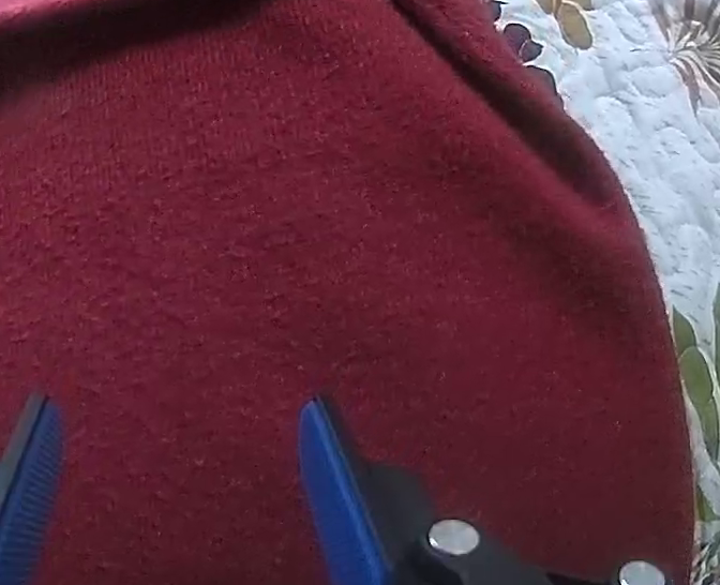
1. Where along the depth axis is the spot at [30, 439], counting from the camera? Answer in a sentence.
As far as I can tell, the spot at [30, 439] is 9.5 centimeters from the camera.
2. Say how much deeper the spot at [718, 207] sits than the spot at [118, 183]. Answer in a sentence.
The depth of the spot at [718, 207] minus the depth of the spot at [118, 183] comes out to 3.9 centimeters.
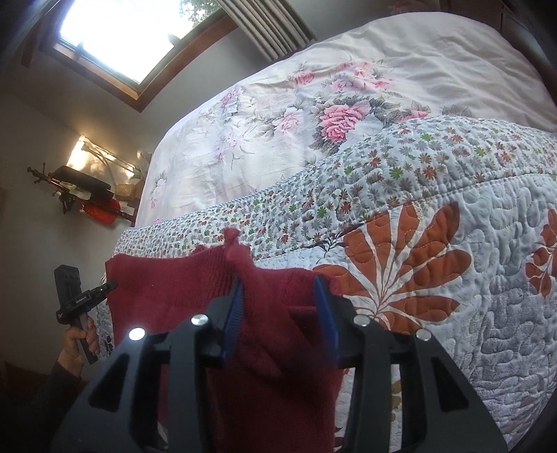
3. Where along the depth axis is the spot at [101, 171], counting from the camera? Answer in a sentence.
As far as I can tell, the spot at [101, 171] is 203.1 centimeters from the camera.
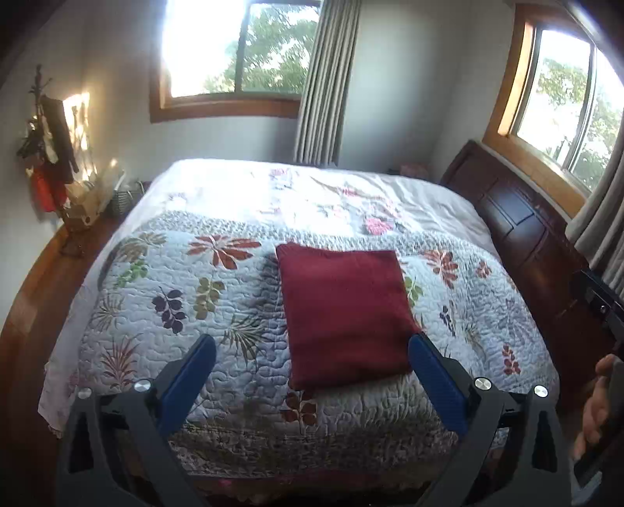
4. Where along the depth axis is the spot at [485, 337], counting from the camera? Answer in a sentence.
As far as I can tell, the spot at [485, 337] is 54.5 centimeters from the camera.
